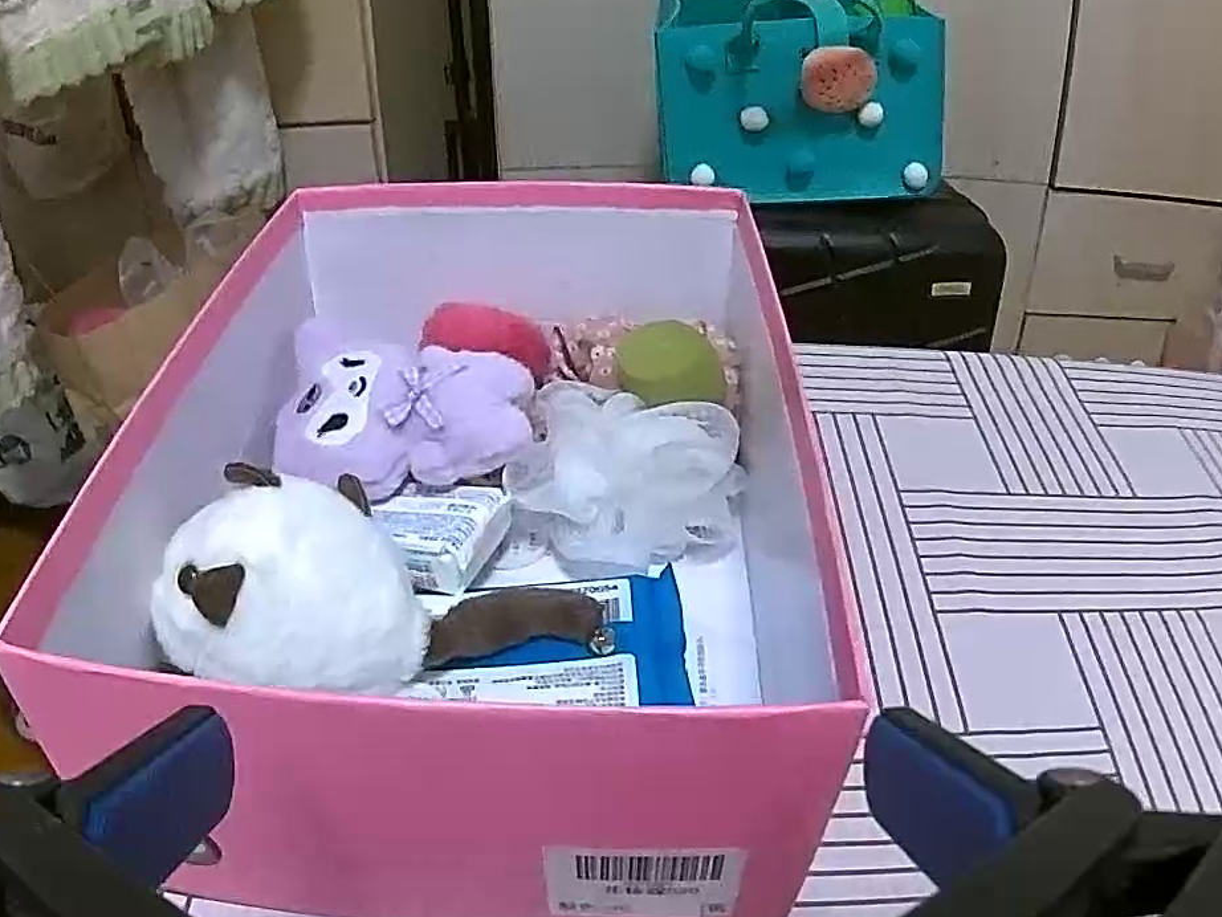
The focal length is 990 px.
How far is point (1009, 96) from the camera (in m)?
1.040
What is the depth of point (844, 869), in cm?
27.7
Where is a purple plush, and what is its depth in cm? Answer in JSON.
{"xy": [396, 418], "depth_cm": 36.6}
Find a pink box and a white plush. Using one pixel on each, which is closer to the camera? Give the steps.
Pink box: pixel (423, 809), depth ≈ 22.3 cm
White plush: pixel (290, 596), depth ≈ 28.2 cm
Compare the depths: 22.3 < 28.2
Answer: pink box
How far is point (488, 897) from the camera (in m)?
0.252
